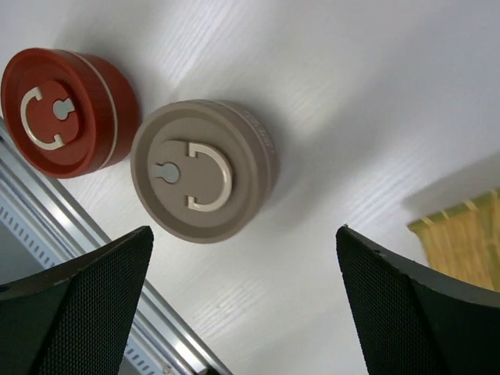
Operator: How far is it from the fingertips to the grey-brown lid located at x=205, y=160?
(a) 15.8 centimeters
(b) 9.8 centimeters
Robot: (b)
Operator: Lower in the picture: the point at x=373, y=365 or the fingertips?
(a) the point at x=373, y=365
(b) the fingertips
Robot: (a)
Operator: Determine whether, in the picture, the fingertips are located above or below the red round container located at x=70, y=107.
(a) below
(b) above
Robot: (a)
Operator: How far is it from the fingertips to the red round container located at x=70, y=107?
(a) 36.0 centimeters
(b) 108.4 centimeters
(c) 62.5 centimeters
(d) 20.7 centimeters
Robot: (d)
